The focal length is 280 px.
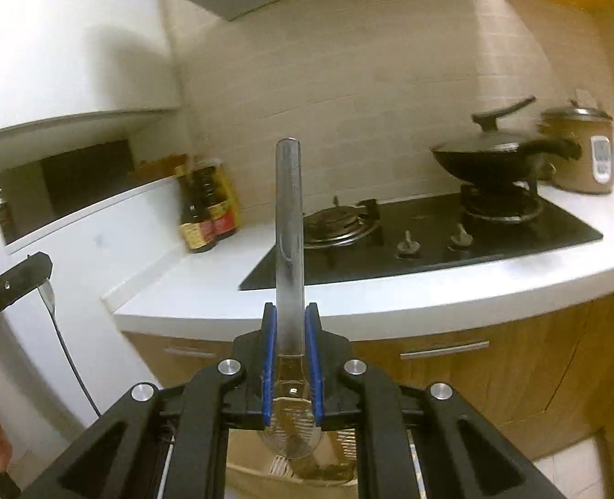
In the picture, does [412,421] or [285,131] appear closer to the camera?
[412,421]

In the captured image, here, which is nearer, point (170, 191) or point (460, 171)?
point (460, 171)

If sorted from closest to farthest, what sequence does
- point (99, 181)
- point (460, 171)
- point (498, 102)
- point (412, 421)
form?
point (412, 421)
point (460, 171)
point (498, 102)
point (99, 181)

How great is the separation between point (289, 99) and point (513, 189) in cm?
71.4

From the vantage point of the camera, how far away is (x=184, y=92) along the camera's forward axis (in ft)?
2.896

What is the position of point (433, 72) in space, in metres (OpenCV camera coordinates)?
(0.402, -0.547, 0.681)

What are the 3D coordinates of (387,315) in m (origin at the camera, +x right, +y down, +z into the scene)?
(0.109, 0.089, 0.360)

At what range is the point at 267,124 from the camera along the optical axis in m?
0.878

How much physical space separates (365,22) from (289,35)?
0.253 m

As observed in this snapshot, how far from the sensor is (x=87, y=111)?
500 mm

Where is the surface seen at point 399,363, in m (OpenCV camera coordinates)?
(0.150, 0.181, 0.407)

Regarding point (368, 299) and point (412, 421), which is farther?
point (368, 299)

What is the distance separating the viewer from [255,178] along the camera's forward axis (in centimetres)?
96.7

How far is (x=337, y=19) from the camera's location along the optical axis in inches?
26.53

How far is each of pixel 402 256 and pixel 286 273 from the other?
39.1cm

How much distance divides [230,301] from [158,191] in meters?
0.506

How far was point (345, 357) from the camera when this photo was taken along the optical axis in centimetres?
8.7

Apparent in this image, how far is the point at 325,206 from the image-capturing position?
94.8 cm

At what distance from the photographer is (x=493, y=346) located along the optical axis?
35.8 centimetres

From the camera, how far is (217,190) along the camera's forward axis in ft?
2.934

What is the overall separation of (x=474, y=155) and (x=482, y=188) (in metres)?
0.131

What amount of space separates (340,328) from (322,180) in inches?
24.85

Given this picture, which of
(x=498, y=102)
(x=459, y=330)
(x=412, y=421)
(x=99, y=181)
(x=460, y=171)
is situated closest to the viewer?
(x=412, y=421)
